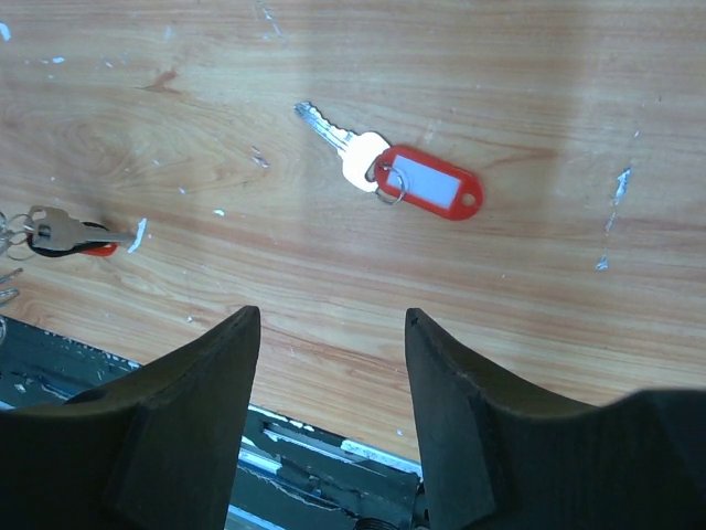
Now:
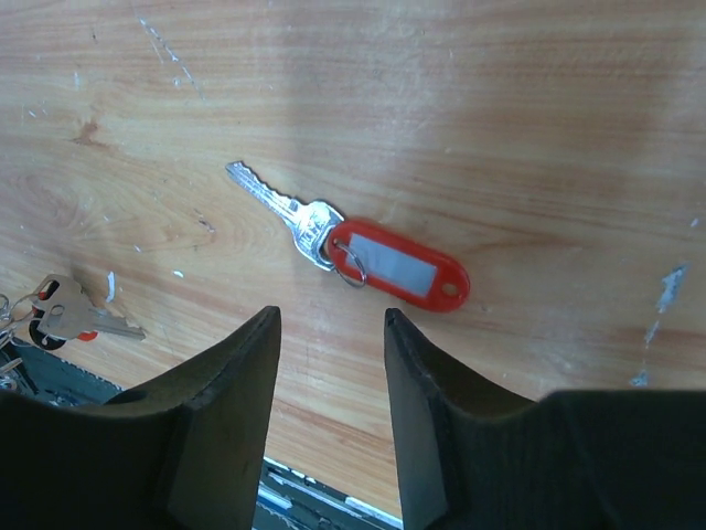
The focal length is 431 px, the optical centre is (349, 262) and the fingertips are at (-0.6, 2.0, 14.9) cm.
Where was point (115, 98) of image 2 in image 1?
[201, 50]
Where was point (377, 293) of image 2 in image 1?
[409, 209]
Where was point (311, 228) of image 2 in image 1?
[361, 156]
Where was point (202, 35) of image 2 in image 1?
[298, 1]
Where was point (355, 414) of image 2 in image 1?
[368, 339]
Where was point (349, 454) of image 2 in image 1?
[354, 386]
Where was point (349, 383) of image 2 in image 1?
[367, 305]
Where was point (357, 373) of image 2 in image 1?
[378, 294]
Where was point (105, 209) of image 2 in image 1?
[158, 153]
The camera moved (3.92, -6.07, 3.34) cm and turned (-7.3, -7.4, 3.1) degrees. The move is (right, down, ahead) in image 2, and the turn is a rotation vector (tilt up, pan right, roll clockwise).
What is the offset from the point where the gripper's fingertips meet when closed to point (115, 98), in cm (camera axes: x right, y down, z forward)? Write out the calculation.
In image 1: (201, 50)
Lens distortion: small
With the camera's turn undone = (201, 50) rotated by (7.3, 7.4, -3.1) degrees = (240, -6)
Disparity in x = 240 - 115 = 125 px
Pixels from centre = 240 - 349 = -109 px
Depth = (focal length * move right - pixels from centre * move ahead) / disparity = (431 * 3.92 - (-109) * 3.34) / 125 = (1689.52 - (-364.06)) / 125 = 2053.58 / 125 = 16.4 cm
Right of the camera = (x - centre x) * depth / focal length = (115 - 349) * 16.4 / 431 = -8.9 cm
Down from the camera = (y - centre y) * depth / focal length = (98 - 262) * 16.4 / 431 = -6.2 cm
From the fingertips = (right, down, depth) - fingertips = (-8.9, -6.2, 16.4) - (-0.6, 2.0, 14.9) = (-8.3, -8.2, 1.5) cm
Between the fingers? no
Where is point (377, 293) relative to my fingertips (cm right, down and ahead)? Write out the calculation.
In image 1: (409, 209)
Lens distortion: small
With the camera's turn undone = (409, 209) rotated by (7.3, 7.4, -3.1) degrees = (465, 145)
Disparity in y = 145 - 293 = -148 px
Pixels from centre = 145 - 262 = -117 px
Depth = (focal length * move down - pixels from centre * move ahead) / disparity = (431 * (-6.07) - (-117) * 3.34) / (-148) = (-2616.17 - (-390.78)) / (-148) = -2225.39 / (-148) = 15.0 cm
Right of the camera = (x - centre x) * depth / focal length = (377 - 349) * 15.0 / 431 = 1.0 cm
Down from the camera = (y - centre y) * depth / focal length = (293 - 262) * 15.0 / 431 = 1.1 cm
From the fingertips = (right, down, depth) - fingertips = (1.0, 1.1, 15.0) - (-0.6, 2.0, 14.9) = (1.6, -0.9, 0.1) cm
Between the fingers? maybe
